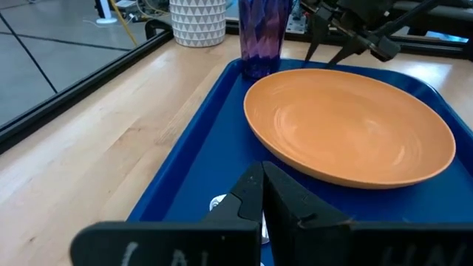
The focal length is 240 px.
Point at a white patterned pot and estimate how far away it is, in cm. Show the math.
Position in the image: (197, 15)
Edges: (172, 23), (225, 23)
Span in the image = 225 - 172 = 53 px
Physical span ~ 12.5 cm
Distance = focal length * physical span / span in the image = 240 * 12.5 / 53 = 56.6 cm
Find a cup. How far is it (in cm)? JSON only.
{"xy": [263, 13], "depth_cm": 36.5}
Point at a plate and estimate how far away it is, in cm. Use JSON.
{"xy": [344, 125], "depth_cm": 34.1}
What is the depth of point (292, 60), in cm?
47.3
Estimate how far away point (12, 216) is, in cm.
23.1
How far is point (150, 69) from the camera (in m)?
0.49
